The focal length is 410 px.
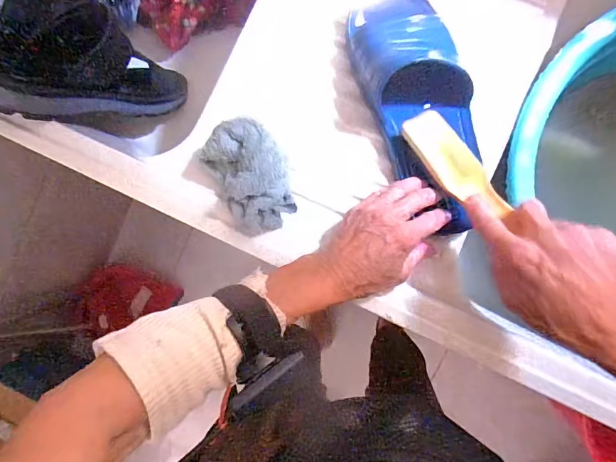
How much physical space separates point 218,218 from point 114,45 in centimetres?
28.3

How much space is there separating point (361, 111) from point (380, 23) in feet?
0.296

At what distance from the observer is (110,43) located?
49.0 cm

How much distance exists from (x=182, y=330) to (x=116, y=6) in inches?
19.66

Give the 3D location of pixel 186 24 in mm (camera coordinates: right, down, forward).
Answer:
(-174, -294, 572)

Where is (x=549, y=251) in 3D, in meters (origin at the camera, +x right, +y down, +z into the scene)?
(0.161, 0.014, 0.293)

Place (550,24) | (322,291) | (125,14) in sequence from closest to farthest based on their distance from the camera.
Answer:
(322,291) < (550,24) < (125,14)

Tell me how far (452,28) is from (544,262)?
0.324 meters

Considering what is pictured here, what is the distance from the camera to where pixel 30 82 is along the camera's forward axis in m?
0.416

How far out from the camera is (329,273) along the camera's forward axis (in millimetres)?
347

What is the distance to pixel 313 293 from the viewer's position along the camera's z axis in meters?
0.338

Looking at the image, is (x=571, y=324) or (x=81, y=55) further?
(x=81, y=55)

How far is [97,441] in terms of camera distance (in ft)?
0.722

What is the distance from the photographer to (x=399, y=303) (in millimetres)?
389

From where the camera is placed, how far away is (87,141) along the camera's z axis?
1.352ft

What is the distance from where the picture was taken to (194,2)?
1.849 feet

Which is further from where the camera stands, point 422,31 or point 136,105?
point 136,105

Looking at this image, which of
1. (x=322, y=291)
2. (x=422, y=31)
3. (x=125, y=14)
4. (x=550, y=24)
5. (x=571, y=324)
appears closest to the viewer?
(x=571, y=324)

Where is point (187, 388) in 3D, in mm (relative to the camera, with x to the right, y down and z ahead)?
(-80, 105, 267)

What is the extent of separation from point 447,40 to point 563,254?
25.0 cm

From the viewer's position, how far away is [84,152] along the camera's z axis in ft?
1.349

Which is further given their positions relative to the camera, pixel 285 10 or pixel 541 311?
pixel 285 10

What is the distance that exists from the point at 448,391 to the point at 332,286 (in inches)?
39.56
